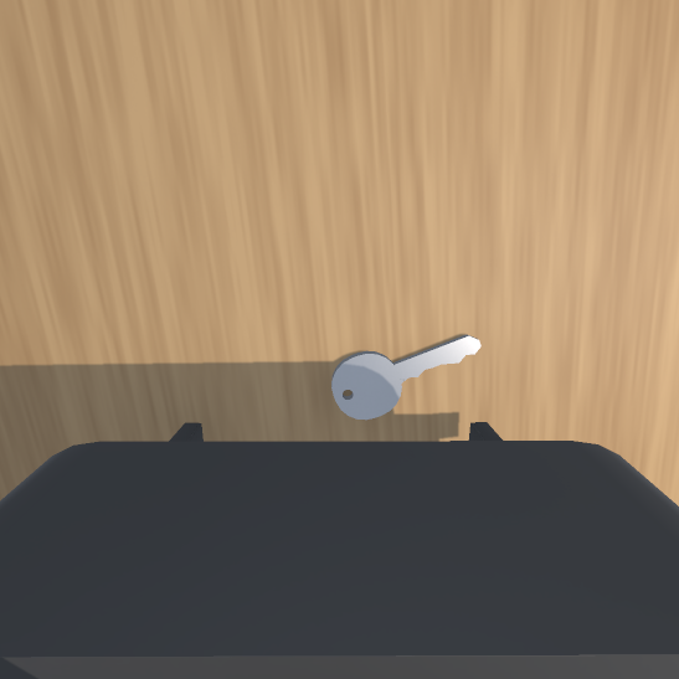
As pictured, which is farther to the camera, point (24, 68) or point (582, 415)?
point (582, 415)

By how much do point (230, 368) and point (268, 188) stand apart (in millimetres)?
64

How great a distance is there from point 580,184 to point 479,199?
0.034 m

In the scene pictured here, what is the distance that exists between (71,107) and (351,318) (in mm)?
111

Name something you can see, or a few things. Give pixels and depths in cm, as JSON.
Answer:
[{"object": "key", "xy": [387, 376], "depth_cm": 15.7}]

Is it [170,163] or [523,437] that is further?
[523,437]

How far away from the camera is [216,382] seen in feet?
0.518

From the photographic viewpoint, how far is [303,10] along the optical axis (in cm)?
13.0

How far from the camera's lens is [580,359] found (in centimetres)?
16.2

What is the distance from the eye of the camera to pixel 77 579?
6.2cm

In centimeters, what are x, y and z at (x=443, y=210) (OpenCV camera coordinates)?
(3.5, -4.4, 14.6)

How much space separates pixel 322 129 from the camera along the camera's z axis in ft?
0.453

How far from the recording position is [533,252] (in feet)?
0.496

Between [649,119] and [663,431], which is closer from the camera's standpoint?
[649,119]

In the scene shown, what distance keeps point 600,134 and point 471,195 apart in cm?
4.6

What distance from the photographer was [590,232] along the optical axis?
150mm

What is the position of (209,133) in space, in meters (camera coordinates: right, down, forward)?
(-0.042, -0.066, 0.137)

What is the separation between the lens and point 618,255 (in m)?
0.153
